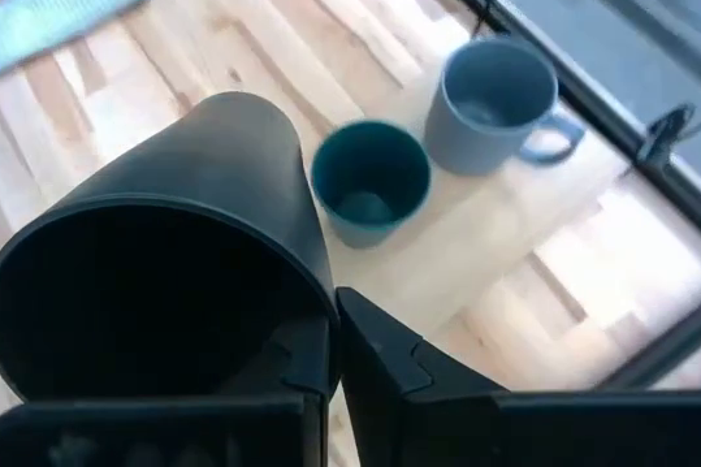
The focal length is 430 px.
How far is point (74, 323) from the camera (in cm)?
11.7
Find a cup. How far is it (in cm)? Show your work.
Position in the image: (494, 100)
Endpoints: (488, 38), (507, 158)
Apparent size = √((507 - 488)² + (158 - 38)²) = 121 px
Actual size ≈ 9.7 cm
Distance from the camera = focal length × actual size / apparent size = 430 × 9.7 / 121 = 34.5 cm
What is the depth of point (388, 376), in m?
0.067
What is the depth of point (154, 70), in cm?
51.5
